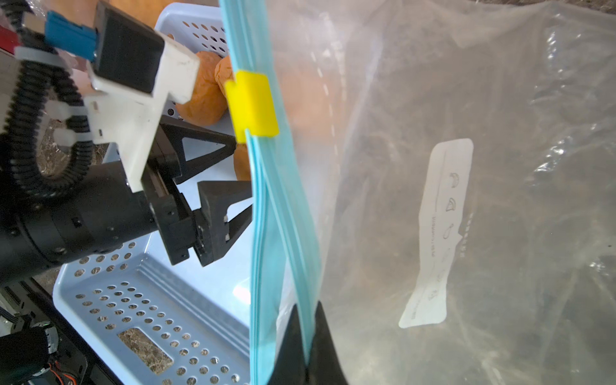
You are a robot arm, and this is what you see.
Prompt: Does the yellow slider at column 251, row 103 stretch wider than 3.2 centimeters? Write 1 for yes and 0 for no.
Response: 0

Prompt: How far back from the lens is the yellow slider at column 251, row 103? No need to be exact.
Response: 7 centimeters from the camera.

